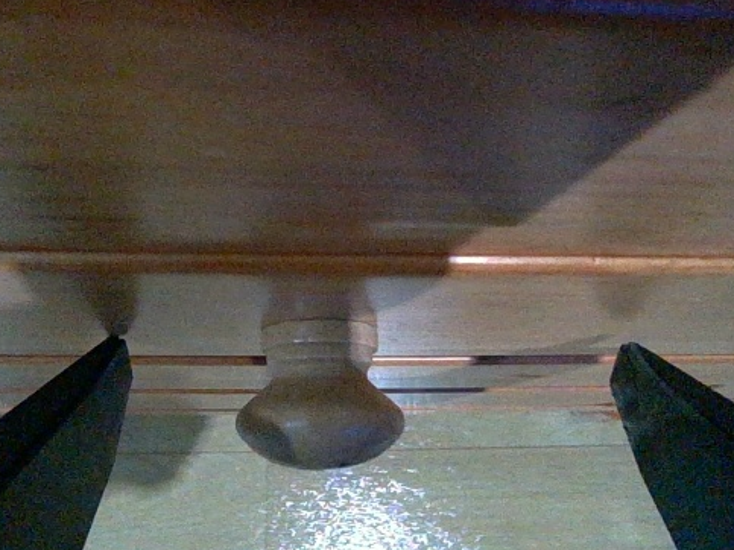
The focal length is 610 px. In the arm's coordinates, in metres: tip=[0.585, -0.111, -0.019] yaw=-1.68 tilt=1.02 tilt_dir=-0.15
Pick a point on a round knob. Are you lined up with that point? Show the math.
Round knob: at (319, 398)
Going straight down, the gripper lands at: (368, 364)
Offset right in the picture ≈ -0.008 m
Offset up in the picture ≈ -0.007 m
Picture right, in the arm's axes = (cos(yaw), sin(yaw)) = (cos(-1.68), sin(-1.68)) = (-0.109, -0.994)
Picture up, in the arm's axes = (-sin(yaw), cos(yaw)) = (0.994, -0.109)
Move = offset right · picture right + offset up · picture up = -0.008 · (-0.109, -0.994) + (-0.007) · (0.994, -0.109) = (-0.006, 0.009) m
Target = tip + move = (0.585, -0.111) + (-0.006, 0.009) = (0.579, -0.102) m
Length of the move = √((-0.006)² + 0.009²) = 0.011 m
Lined up (within 0.02 m)? 0.011 < 0.02, so yes
